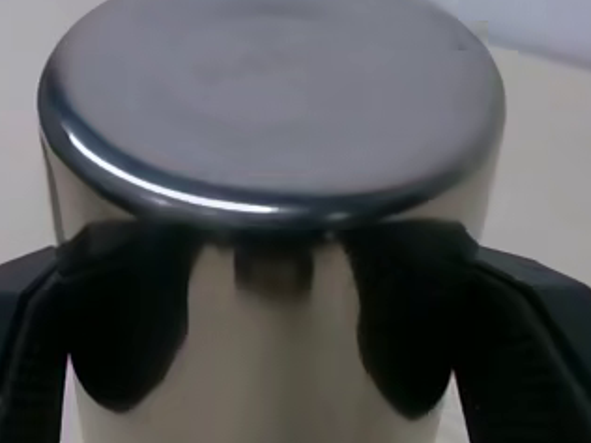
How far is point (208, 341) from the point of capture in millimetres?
74

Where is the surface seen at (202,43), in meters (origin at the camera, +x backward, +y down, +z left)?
(-0.090, -0.022, 0.011)

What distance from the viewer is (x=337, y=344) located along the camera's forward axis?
76mm

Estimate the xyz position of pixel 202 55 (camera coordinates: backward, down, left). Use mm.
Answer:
(-88, -20, 11)

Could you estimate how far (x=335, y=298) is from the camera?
72 mm

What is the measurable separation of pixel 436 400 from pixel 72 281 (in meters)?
0.047

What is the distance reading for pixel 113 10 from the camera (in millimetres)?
96

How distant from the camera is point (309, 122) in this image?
7.8cm

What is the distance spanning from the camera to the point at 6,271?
0.266ft

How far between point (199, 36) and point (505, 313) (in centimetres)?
4.8

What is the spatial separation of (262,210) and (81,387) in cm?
3.9

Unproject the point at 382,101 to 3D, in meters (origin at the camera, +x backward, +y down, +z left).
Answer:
(-0.082, -0.013, -0.009)

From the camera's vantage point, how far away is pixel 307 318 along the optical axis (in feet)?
0.240

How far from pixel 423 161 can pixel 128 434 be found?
1.78 inches

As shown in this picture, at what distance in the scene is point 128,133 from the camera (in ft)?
0.240

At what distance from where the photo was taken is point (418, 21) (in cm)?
9.7
